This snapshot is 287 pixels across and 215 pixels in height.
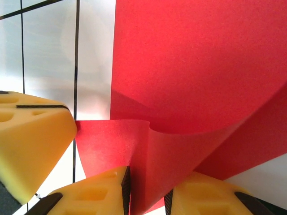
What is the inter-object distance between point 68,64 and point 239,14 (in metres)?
0.12

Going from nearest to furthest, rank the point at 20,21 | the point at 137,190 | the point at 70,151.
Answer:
the point at 137,190 < the point at 70,151 < the point at 20,21

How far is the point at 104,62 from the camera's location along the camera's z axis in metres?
0.12

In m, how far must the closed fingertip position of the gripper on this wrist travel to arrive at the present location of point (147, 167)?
0.01

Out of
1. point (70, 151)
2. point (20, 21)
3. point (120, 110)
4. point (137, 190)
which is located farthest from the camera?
point (20, 21)

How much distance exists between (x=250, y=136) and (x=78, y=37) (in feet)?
0.41

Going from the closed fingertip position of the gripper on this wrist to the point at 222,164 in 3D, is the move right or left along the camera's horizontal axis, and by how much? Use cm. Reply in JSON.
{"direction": "right", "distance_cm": 3.0}

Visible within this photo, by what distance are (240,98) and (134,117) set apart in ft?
0.18

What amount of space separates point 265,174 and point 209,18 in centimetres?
6.7

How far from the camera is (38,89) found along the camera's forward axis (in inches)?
6.89

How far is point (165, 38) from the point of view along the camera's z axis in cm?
8.6

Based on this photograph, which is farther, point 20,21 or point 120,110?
point 20,21

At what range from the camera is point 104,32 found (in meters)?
0.11

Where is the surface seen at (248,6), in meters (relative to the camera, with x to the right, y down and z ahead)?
(0.039, -0.038, 0.066)

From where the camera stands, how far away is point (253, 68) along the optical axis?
6.5 centimetres

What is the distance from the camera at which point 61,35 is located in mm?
143

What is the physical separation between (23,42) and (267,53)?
0.708ft

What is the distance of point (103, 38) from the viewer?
11.4cm

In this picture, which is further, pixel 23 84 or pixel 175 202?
pixel 23 84

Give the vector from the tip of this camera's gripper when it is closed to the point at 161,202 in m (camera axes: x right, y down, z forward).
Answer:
(0.008, 0.015, 0.001)

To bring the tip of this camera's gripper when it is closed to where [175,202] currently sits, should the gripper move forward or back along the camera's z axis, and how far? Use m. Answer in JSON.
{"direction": "back", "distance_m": 0.027}

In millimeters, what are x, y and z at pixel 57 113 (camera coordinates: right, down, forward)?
(-40, 2, 82)

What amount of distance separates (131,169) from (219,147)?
0.04 m

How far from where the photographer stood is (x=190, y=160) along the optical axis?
0.07 metres

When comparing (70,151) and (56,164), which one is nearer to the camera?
(56,164)

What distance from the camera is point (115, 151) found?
99 mm

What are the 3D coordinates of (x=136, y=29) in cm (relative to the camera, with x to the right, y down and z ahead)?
(-0.4, -4.4, 9.7)
